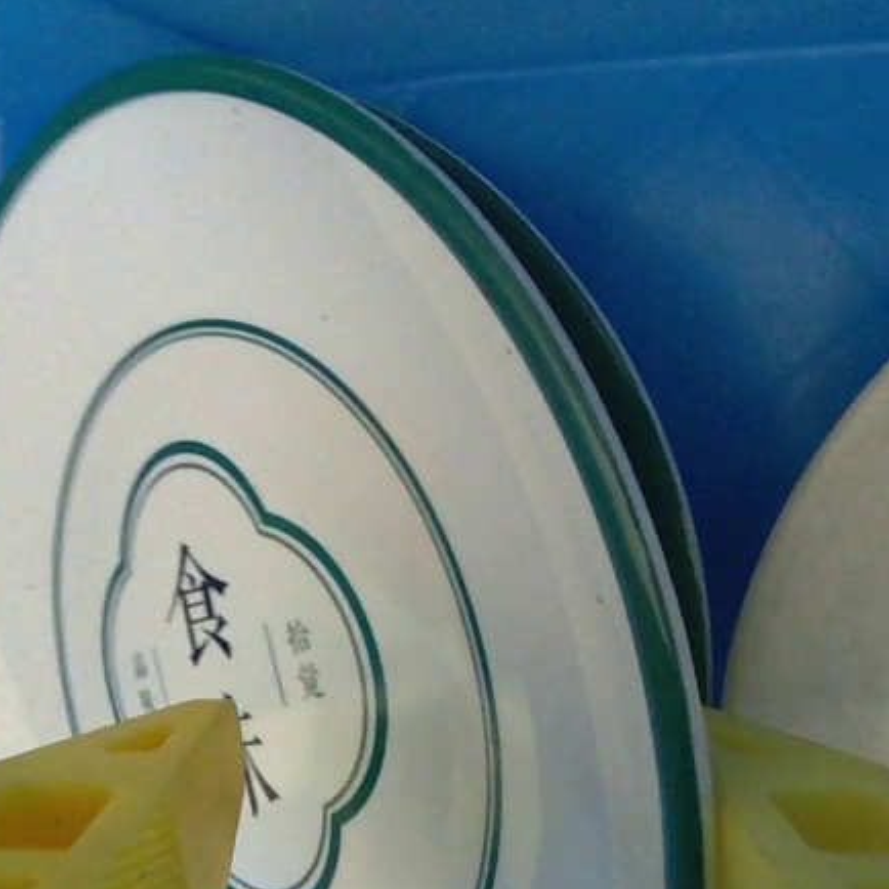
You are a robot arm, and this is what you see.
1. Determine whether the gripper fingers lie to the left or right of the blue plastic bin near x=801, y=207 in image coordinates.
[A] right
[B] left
B
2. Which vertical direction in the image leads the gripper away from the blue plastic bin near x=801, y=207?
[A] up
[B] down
B
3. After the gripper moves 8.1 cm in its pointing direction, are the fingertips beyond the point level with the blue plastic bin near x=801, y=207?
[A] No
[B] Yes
B
